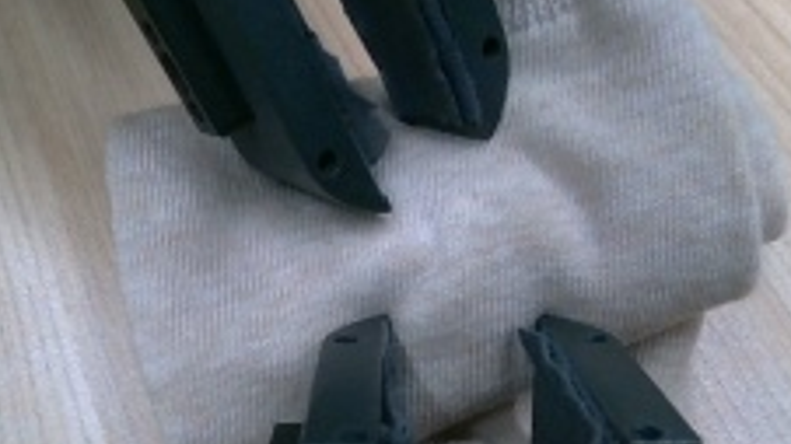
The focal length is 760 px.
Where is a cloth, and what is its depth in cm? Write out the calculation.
Position in the image: (596, 218)
Opposite edges: (149, 391), (753, 106)
Span in pixels = √((753 - 149)² + (391 - 106)²) = 668 px
Physical span ≈ 8.3 cm
Distance = focal length · physical span / span in pixels = 760 · 8.3 / 668 = 9.4 cm
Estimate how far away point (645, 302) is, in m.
0.10
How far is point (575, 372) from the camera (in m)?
0.08
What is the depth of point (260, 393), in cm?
9.1
